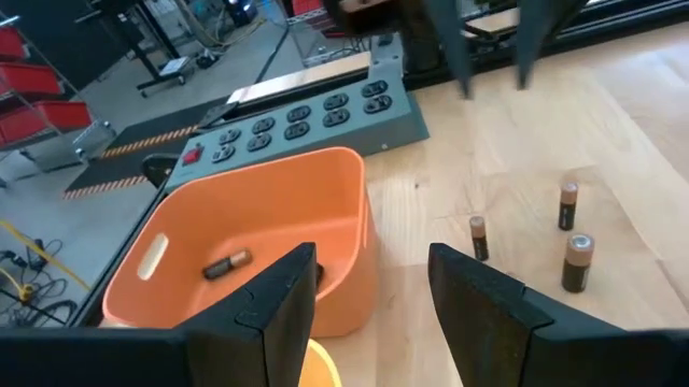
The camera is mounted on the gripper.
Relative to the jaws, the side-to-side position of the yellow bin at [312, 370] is 29 mm left.
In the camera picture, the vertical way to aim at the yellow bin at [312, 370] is down.
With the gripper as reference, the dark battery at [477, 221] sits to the right.
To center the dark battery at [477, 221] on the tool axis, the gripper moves 80 mm right and 43 mm down.
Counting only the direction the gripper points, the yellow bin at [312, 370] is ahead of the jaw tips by 48 mm.
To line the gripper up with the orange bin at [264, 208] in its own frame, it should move 93 mm left and 73 mm down.
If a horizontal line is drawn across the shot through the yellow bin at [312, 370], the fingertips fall above it.
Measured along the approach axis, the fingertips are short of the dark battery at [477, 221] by 125 mm.
